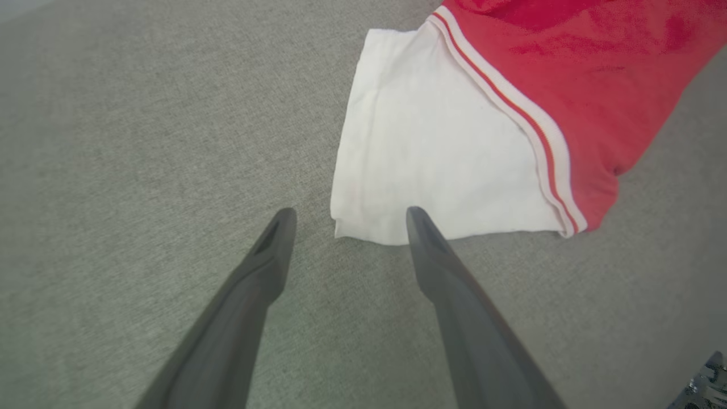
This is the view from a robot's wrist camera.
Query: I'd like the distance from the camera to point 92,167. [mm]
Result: 151 millimetres.
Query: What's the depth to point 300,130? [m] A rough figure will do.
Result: 0.16 metres.
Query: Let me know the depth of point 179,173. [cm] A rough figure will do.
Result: 15 centimetres.
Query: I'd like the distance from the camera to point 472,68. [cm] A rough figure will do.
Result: 17 centimetres.
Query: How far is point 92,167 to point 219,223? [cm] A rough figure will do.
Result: 9 centimetres.
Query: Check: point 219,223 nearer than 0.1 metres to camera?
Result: No.
